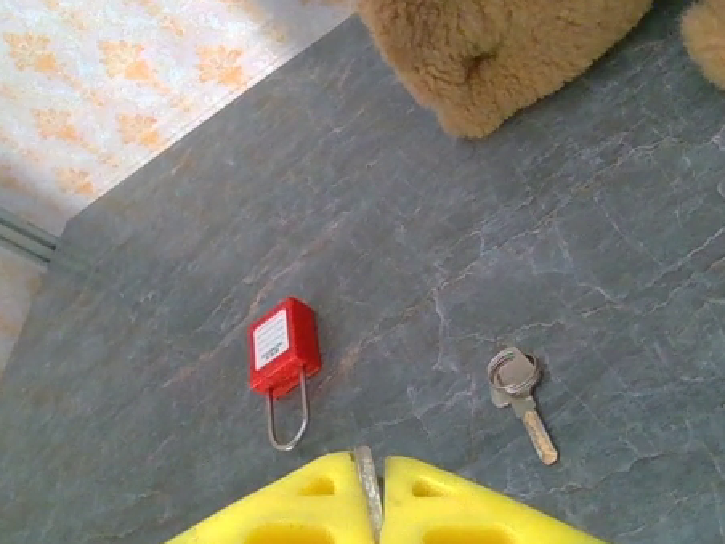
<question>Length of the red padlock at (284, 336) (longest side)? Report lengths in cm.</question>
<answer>8.5 cm</answer>
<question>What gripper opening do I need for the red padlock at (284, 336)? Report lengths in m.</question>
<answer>0.037 m</answer>
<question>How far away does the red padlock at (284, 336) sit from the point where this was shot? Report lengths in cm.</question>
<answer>35.4 cm</answer>
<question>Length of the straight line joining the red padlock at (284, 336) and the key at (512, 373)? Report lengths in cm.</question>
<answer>14.1 cm</answer>
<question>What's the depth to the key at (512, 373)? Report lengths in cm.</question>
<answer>26.5 cm</answer>
